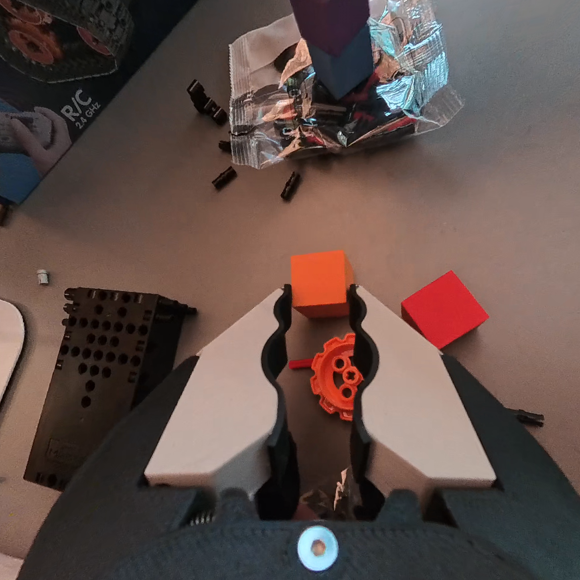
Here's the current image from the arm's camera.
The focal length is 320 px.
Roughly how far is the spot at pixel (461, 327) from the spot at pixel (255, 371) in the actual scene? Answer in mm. Around 87 mm, point to point.
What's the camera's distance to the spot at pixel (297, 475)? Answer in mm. It's about 149 mm away.
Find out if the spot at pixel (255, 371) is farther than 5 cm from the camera yes
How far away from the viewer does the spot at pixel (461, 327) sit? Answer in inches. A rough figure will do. 5 in, roughly.
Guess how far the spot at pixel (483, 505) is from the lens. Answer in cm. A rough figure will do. It's 5 cm away.
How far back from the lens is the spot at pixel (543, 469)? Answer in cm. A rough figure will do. 6 cm, roughly.
